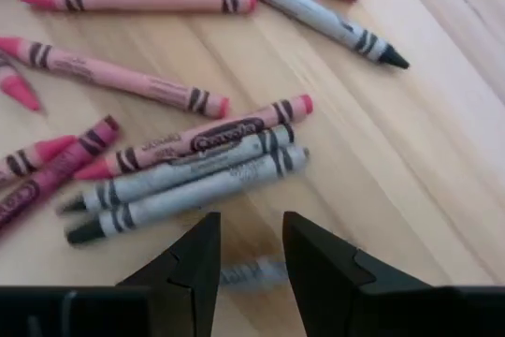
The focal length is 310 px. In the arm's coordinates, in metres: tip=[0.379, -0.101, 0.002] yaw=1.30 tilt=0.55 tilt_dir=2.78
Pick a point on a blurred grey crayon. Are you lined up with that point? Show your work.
Blurred grey crayon: at (251, 274)
Going straight down, the gripper lands at: (255, 222)
Error right in the image ≈ -0.003 m
Error up in the image ≈ -0.019 m
Image right, in the arm's axes = (cos(yaw), sin(yaw)) = (cos(1.30), sin(1.30)) = (0.267, 0.964)
Image up, in the arm's axes = (-sin(yaw), cos(yaw)) = (-0.964, 0.267)
Move = error right × image right + error up × image up = -0.003 × (0.267, 0.964) + (-0.019) × (-0.964, 0.267) = (0.018, -0.008) m
Target = tip + move = (0.379, -0.101) + (0.018, -0.008) = (0.397, -0.109) m
Length of the move = √(0.018² + (-0.008)²) = 0.01970 m
Lined up (within 0.02 m)? 0.01970 < 0.02, so yes
